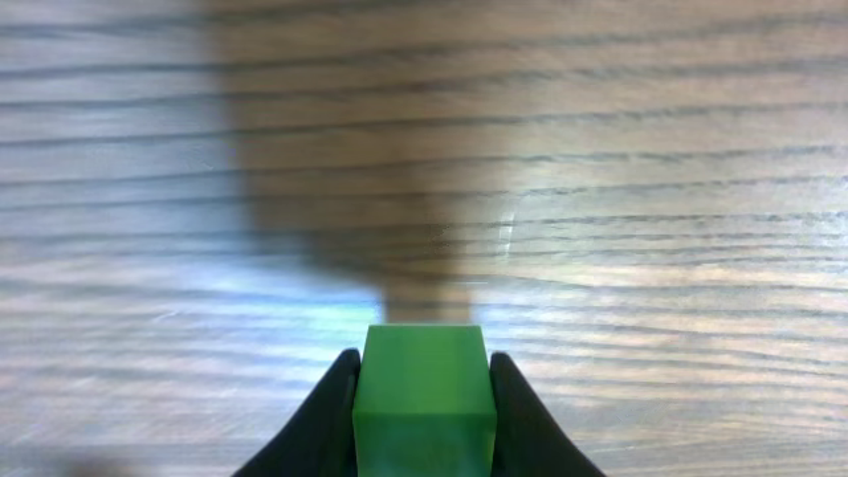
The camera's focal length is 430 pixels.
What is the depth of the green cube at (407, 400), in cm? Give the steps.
Actual span ≈ 2.4 cm
Edge pixels: (355, 400), (493, 400)
Span in the image = 493 - 355 = 138 px
Distance from the camera = focal length * actual span / span in the image = 430 * 2.4 / 138 = 7.5 cm
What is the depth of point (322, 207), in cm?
10.6
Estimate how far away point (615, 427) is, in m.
0.148
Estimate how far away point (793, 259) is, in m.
0.117
